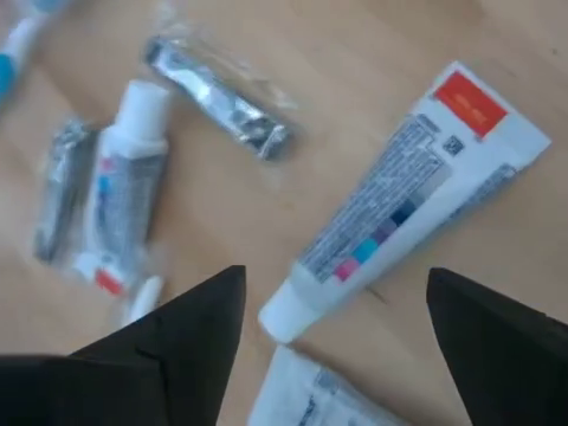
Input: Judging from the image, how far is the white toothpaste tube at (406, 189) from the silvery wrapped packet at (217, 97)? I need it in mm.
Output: 79 millimeters
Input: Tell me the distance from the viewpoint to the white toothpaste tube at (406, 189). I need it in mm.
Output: 113 millimeters
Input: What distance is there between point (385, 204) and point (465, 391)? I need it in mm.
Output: 54 millimeters
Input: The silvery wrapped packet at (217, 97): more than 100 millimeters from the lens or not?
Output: yes
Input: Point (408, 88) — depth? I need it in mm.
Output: 122 millimeters
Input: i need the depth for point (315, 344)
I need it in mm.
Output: 145 millimeters
